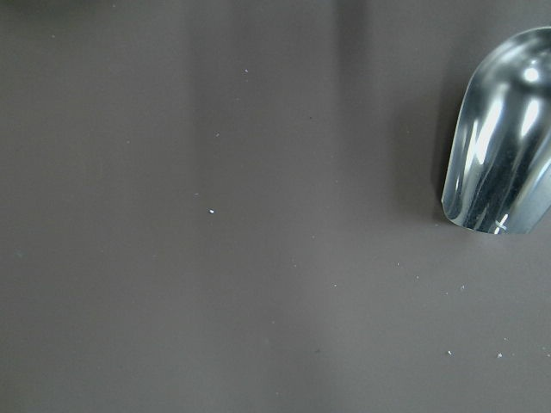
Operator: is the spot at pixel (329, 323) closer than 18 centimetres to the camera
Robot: No.
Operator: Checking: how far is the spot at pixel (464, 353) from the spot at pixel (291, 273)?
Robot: 15.4 centimetres.
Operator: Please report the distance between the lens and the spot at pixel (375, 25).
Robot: 31.1 centimetres.
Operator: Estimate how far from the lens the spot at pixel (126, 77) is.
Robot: 33.3 centimetres.
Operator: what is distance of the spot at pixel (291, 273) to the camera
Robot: 33.2 centimetres.
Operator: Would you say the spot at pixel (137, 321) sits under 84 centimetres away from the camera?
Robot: Yes.
